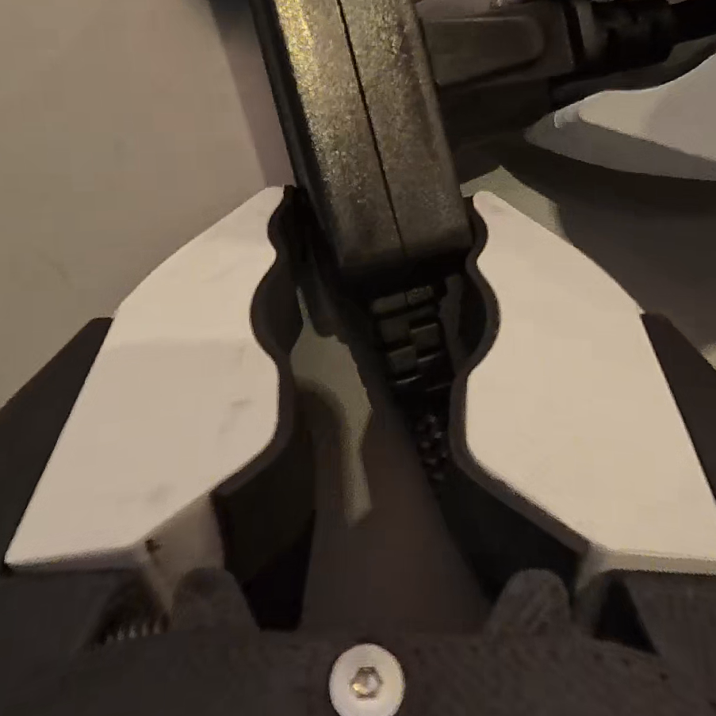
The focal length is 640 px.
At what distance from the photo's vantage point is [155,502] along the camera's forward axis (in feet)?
0.239

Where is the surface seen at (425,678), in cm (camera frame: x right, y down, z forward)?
(0.6, 2.4, 5.6)

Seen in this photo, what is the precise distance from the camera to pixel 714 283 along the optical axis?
13.8 centimetres

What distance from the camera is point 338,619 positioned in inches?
5.62

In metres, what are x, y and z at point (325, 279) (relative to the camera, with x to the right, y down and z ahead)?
(-0.006, -0.017, 0.123)

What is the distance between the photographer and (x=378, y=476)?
0.143m

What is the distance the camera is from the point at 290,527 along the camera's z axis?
3.21 inches

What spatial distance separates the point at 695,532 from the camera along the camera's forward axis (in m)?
0.068

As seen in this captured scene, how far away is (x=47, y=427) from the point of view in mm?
81

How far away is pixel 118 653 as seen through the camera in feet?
0.191

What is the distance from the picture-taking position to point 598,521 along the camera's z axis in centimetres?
6.9
